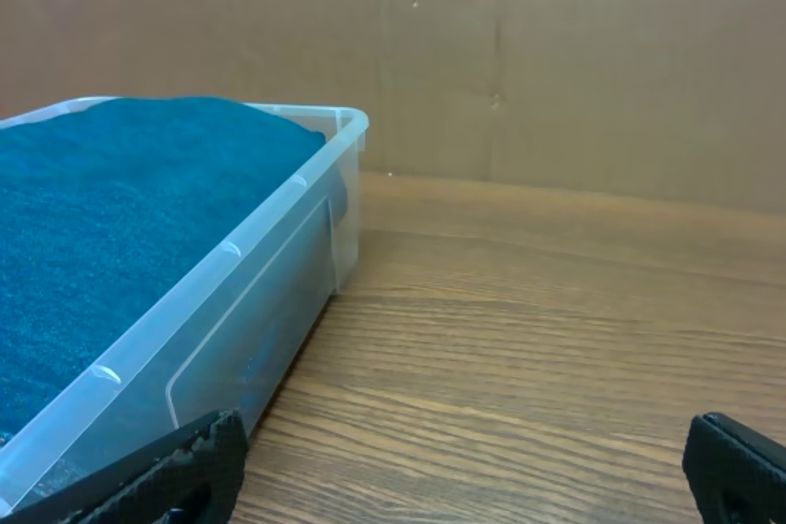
Question: what sideways move puts the gripper in line with the container at (235,279) (inches)? Round it. Count right as positive.
Answer: -4

Question: Tell me how much farther the gripper must advance to line up with the container at (235,279). Measure in inches. Round it.
Answer: 5

